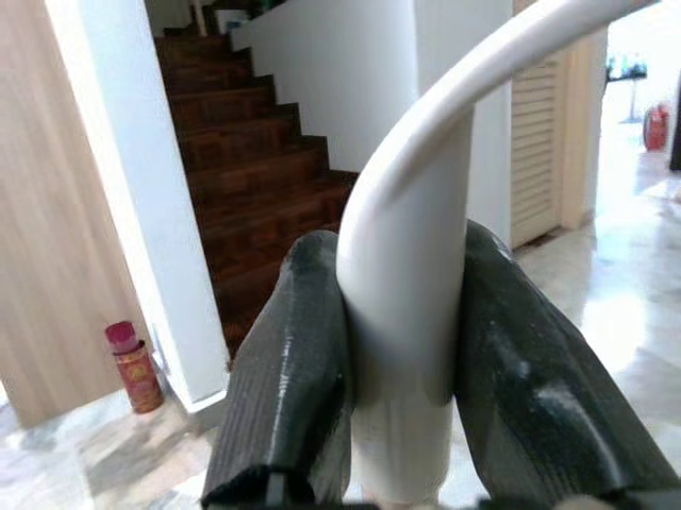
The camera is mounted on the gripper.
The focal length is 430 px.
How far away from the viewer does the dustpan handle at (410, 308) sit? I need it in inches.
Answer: 2.6 in
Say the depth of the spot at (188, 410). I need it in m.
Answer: 1.190 m
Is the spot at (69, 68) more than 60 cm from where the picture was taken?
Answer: Yes
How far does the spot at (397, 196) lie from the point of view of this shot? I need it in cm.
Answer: 5.9 cm
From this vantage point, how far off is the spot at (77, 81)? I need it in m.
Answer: 1.121 m
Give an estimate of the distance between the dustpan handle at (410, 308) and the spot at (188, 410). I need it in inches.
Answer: 50.6 in
